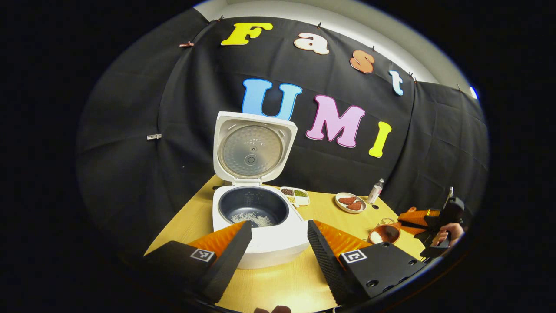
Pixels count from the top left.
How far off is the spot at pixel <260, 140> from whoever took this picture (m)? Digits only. 0.399
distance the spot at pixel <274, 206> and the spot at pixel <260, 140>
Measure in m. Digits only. 0.253
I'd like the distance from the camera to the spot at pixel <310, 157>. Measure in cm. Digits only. 80.5
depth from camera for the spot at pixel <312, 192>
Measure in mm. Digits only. 786
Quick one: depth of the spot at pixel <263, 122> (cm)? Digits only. 36.3
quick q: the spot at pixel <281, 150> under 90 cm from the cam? yes
